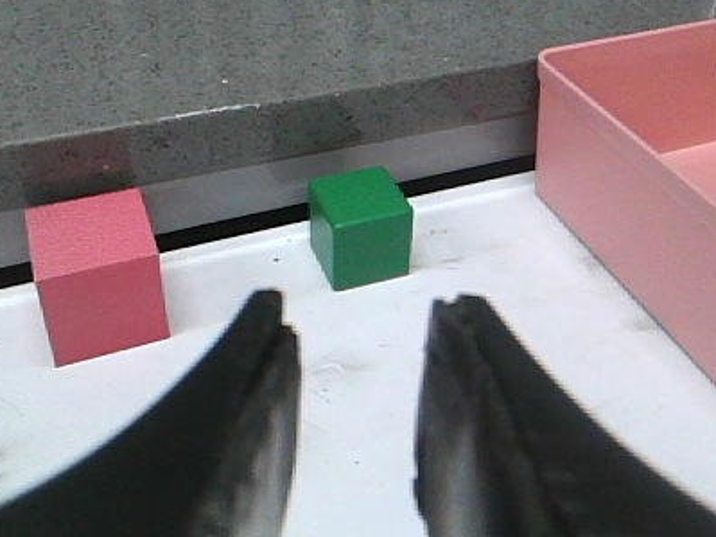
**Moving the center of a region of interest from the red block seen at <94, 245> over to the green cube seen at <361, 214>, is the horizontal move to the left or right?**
right

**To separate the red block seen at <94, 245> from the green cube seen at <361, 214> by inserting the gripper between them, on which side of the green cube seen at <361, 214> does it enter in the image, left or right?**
left

